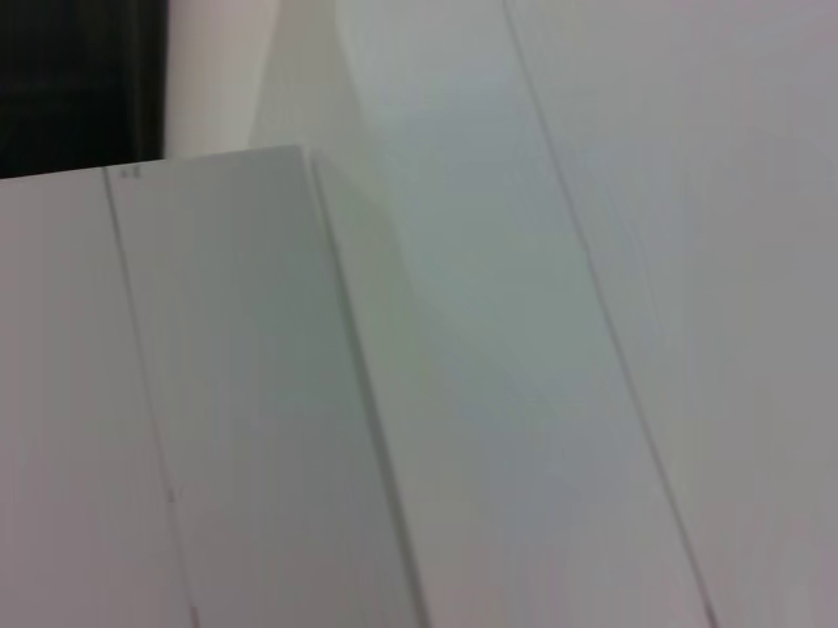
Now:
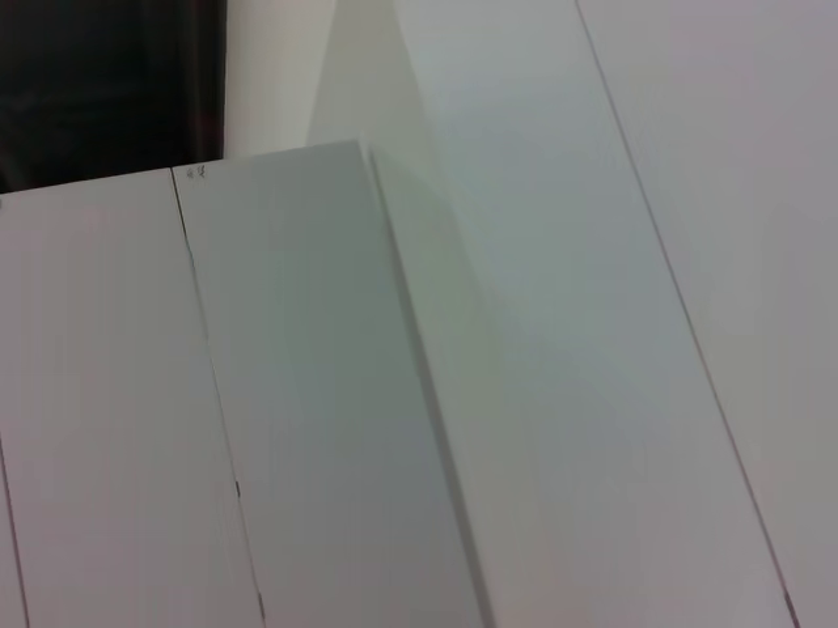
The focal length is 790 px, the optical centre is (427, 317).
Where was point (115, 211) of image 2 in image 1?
[46, 210]
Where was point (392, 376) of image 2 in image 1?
[330, 384]
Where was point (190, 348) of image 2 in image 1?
[121, 353]
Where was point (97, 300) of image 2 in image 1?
[24, 302]
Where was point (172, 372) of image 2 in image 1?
[102, 377]
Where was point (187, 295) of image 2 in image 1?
[120, 298]
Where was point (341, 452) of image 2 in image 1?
[276, 460]
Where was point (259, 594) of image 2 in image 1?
[189, 606]
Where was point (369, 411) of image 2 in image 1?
[307, 419]
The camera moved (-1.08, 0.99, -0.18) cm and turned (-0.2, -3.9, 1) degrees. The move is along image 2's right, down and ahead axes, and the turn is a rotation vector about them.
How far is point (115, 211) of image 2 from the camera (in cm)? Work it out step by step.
Match in image 1: (46, 210)
Lens distortion: small
With the camera's turn undone = (46, 210) rotated by (0.2, 3.9, -1) degrees = (108, 216)
Parallax in x = 108 − 115 = -7 px, too small to triangulate
Depth ≈ 147.6 cm
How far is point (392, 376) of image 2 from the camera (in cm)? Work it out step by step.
Match in image 1: (330, 384)
Lens distortion: small
With the camera's turn undone = (330, 384) rotated by (0.2, 3.9, -1) degrees = (385, 382)
Parallax in x = 385 − 392 = -7 px, too small to triangulate
Depth ≈ 144.7 cm
